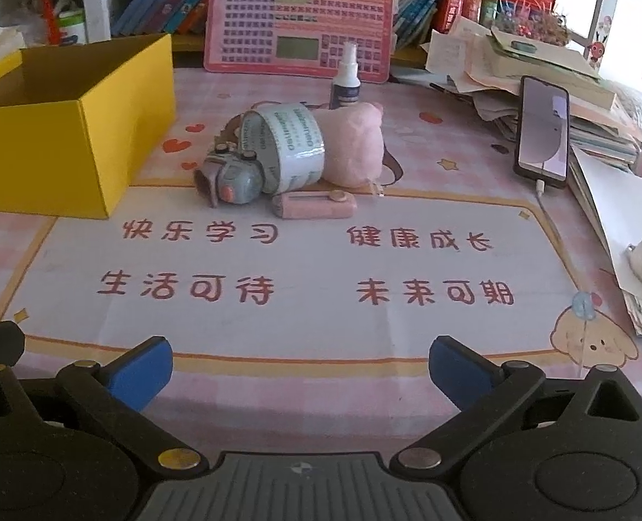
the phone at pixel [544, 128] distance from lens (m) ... 0.455
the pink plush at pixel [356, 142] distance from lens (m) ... 0.357
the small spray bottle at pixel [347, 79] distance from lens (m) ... 0.429
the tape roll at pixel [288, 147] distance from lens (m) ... 0.329
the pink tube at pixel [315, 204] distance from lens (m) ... 0.358
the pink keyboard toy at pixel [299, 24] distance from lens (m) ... 0.603
